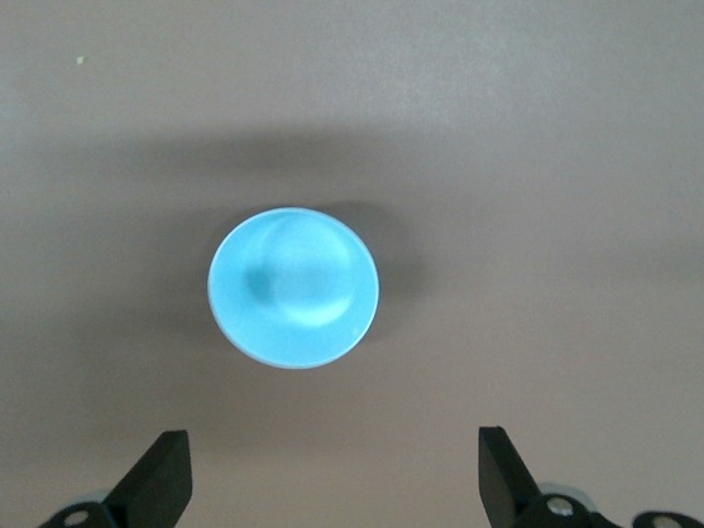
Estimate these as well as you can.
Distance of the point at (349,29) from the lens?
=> 0.339 meters
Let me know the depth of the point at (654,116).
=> 0.349 meters
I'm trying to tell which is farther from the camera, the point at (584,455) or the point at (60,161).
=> the point at (584,455)
